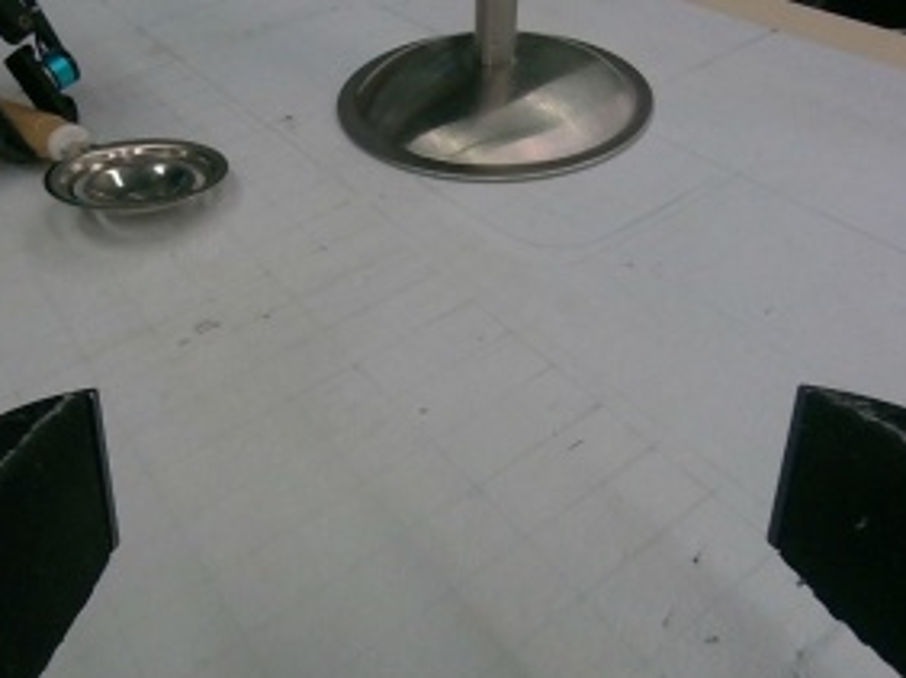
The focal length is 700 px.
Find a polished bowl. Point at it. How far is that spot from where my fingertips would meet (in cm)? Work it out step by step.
Where the fingertips would meet: at (420, 438), depth ~ 11.2 cm
Polished bowl: at (146, 175), depth ~ 29.6 cm
Forward = object depth - fingertip depth = 29.6 - 11.2 = 18.4 cm
Right of the fingertips ~ -10.2 cm
Down from the fingertips ~ -9.9 cm
Total distance = sqrt(forward**2 + right**2 + down**2) = sqrt(18.4**2 + (-10.2)**2 + (-9.9)**2) = 23.3 cm
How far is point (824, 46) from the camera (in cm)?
34.1
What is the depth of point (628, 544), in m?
0.172
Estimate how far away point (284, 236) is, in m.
0.270
